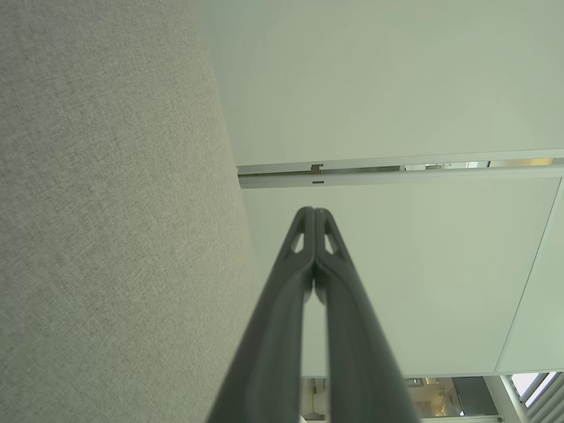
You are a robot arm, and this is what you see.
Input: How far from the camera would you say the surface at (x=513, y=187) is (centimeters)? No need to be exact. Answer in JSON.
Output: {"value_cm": 79}
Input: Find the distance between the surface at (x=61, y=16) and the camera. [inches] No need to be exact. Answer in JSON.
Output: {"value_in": 6}
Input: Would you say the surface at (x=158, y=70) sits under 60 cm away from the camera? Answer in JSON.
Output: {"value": true}
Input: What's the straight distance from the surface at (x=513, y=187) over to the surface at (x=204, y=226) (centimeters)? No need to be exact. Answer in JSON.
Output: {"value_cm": 91}
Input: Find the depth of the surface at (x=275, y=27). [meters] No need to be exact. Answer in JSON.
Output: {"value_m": 0.67}
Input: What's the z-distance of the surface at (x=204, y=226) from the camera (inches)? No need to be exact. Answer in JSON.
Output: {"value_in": 13}
